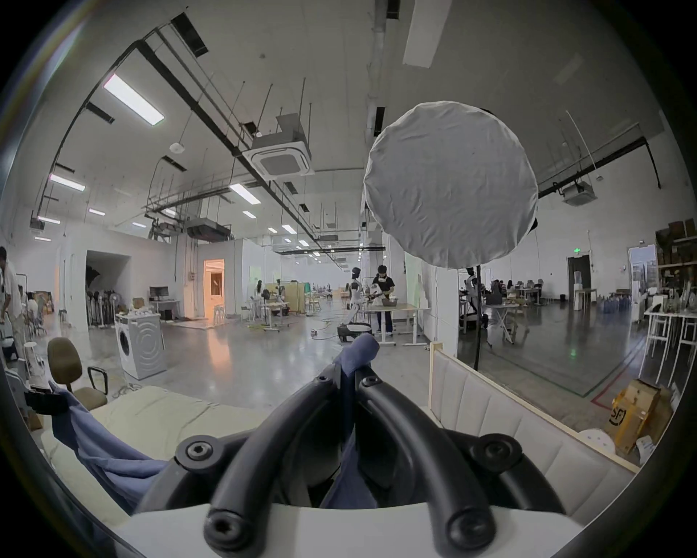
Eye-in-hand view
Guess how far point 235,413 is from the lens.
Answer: about 892 millimetres
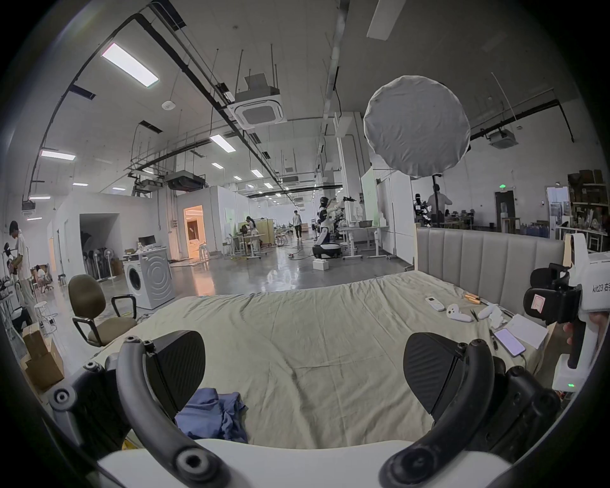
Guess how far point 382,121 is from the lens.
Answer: about 1054 millimetres
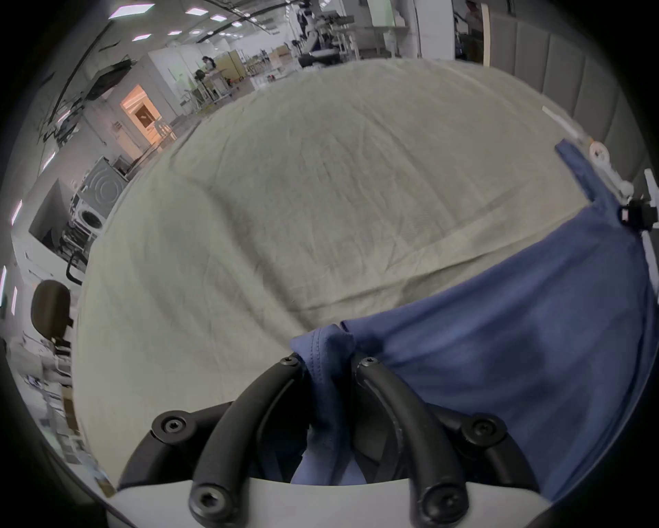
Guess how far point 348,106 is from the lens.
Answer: about 213 millimetres
